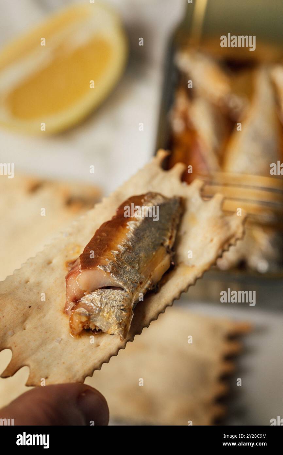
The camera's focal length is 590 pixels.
From the lens, the sardine fillet at x=122, y=263 is about 0.217 meters away.
The camera depth at pixel x=99, y=333 is 0.214 meters.
Along the camera's viewing axis, pixel x=79, y=356 is 0.210 meters out.
Along the camera's viewing axis, pixel x=83, y=279 is 0.214 meters out.
The distance from the camera to pixel x=59, y=270 comes out to 0.224 meters.
